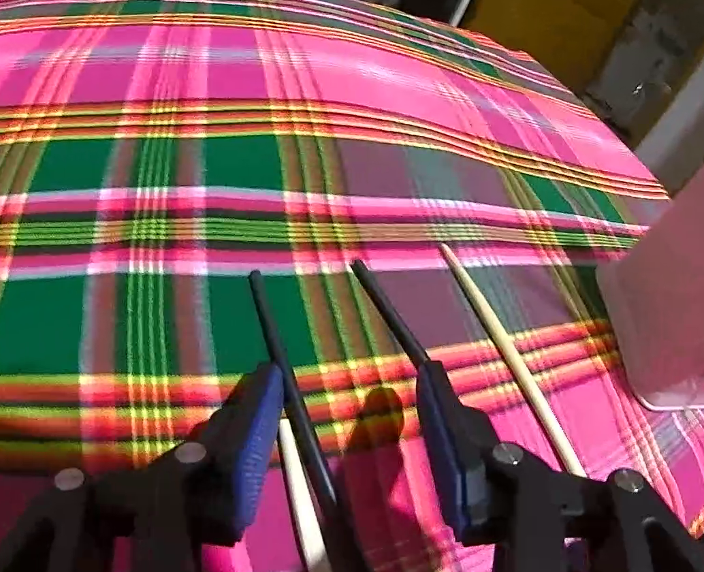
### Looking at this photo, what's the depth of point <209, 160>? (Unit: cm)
16.9 cm.

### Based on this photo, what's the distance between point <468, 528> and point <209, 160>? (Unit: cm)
16.5 cm.

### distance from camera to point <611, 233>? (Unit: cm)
26.7 cm.

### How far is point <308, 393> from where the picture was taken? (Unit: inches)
5.1 in.

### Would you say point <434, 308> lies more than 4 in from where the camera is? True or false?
True.

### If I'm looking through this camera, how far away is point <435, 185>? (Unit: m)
0.210 m.

